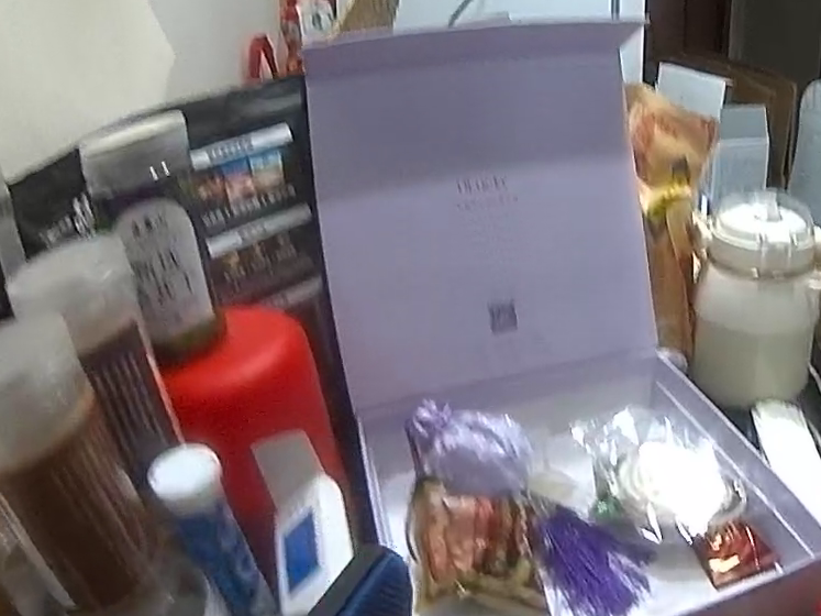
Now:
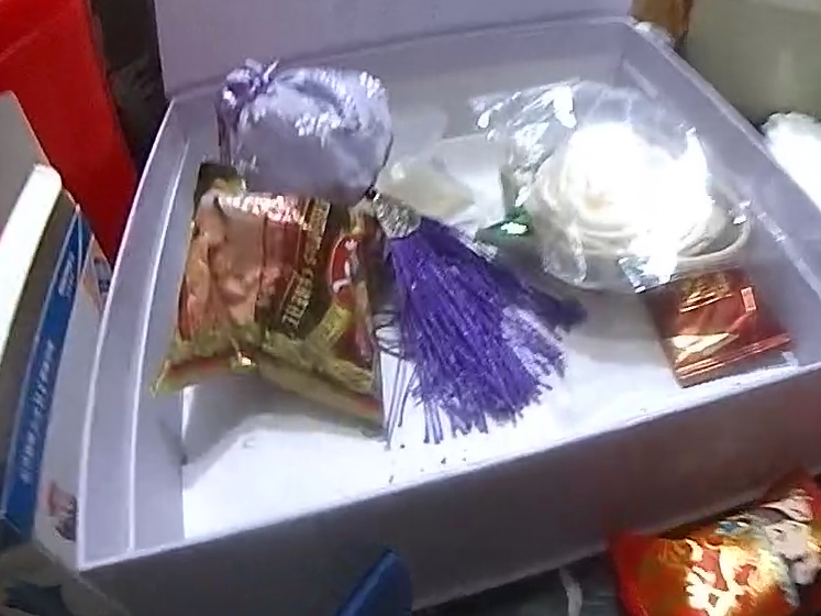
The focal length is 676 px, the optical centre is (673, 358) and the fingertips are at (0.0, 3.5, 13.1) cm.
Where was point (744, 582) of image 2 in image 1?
out of view
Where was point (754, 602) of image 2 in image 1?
out of view
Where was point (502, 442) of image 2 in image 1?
out of view
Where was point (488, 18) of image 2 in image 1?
[568, 361]
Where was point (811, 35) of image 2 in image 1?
[777, 347]
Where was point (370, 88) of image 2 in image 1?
[514, 427]
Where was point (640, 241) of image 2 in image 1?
[684, 511]
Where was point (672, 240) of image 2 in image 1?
[704, 512]
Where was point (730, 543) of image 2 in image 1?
out of view
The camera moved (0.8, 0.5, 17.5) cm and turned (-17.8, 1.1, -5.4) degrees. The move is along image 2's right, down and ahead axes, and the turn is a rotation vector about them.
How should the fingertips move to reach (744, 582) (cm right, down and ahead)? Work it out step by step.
Match in image 1: out of view, so can't triangulate
Estimated depth ≈ 15.1 cm
Right of the camera ≈ 1.7 cm
Down from the camera ≈ 5.2 cm
Offset = (right, down, depth) − fingertips = (1.7, 5.2, 15.1) − (0.0, 3.5, 13.1) = (1.7, 1.7, 2.0) cm
Would closing now pinch that exact spot? no
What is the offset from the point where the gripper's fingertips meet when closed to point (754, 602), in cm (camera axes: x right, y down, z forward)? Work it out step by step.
Match in image 1: out of view, so can't triangulate
Estimated depth ≈ 14.9 cm
Right of the camera ≈ 1.9 cm
Down from the camera ≈ 5.6 cm
Offset = (right, down, depth) − fingertips = (1.9, 5.6, 14.9) − (0.0, 3.5, 13.1) = (1.9, 2.1, 1.8) cm
Would closing now pinch that exact spot? no
